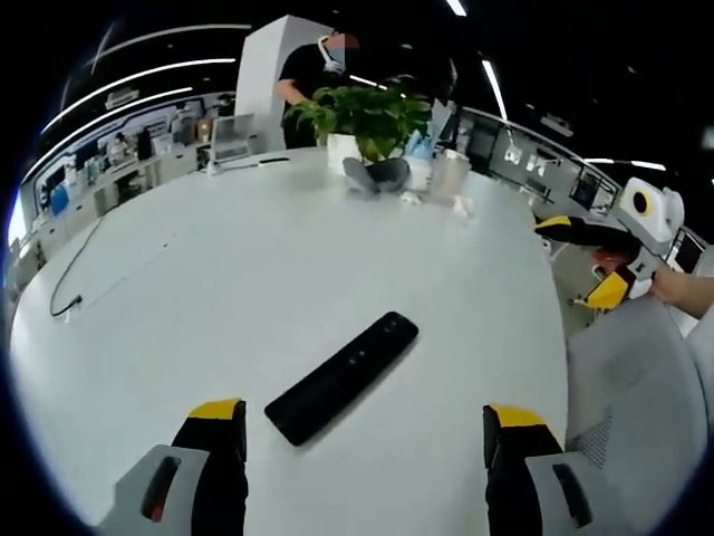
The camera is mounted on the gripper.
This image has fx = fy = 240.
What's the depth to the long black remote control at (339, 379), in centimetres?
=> Roughly 17 cm.
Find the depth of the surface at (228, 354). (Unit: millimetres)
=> Roughly 177 mm.
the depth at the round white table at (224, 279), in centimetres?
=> Roughly 25 cm.
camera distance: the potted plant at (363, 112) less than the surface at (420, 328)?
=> No.
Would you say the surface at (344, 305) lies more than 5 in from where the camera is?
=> Yes.
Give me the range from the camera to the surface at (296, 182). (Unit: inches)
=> Roughly 21 in.
